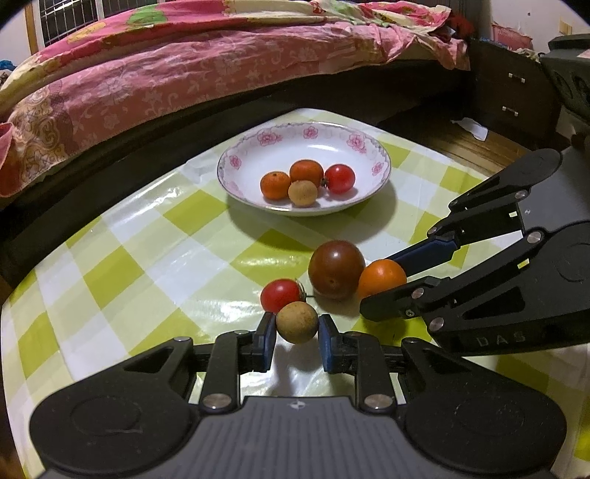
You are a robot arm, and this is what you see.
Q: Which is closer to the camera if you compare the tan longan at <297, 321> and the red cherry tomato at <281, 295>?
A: The tan longan is nearer the lens.
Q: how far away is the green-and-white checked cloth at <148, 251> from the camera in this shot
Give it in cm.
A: Somewhere near 23.4 cm.
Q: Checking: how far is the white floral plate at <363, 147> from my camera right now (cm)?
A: The white floral plate at <363, 147> sits about 29.7 cm away.
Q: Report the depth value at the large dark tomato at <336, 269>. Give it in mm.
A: About 179 mm from the camera.
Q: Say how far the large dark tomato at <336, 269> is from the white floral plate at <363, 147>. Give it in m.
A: Somewhere around 0.186 m.
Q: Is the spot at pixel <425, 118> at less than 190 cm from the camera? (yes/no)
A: yes
